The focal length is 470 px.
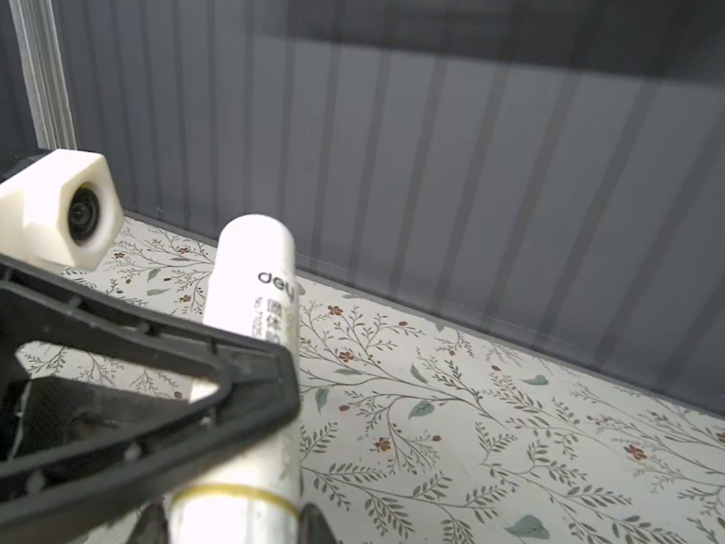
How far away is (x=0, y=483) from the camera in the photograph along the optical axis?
0.197 feet

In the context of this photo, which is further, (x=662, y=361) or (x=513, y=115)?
(x=662, y=361)

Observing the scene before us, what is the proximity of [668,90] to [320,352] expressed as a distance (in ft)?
1.229

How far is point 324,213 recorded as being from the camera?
63.5 centimetres

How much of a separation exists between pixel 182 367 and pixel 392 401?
0.418 meters

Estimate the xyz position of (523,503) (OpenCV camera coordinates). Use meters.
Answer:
(0.121, 0.175, 0.431)

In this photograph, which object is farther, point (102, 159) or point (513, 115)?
point (513, 115)

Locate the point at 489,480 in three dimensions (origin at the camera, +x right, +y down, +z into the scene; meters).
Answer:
(0.098, 0.164, 0.442)

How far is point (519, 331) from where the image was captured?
0.622 meters

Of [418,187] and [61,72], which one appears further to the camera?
[61,72]

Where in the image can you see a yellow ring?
[237, 490]

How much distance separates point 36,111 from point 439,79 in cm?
62.9

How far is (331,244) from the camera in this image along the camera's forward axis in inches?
25.73

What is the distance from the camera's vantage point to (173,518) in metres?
0.080

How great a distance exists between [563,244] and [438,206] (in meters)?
0.127

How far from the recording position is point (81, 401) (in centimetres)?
11.2

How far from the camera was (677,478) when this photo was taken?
487 millimetres

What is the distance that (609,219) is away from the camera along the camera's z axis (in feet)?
1.754
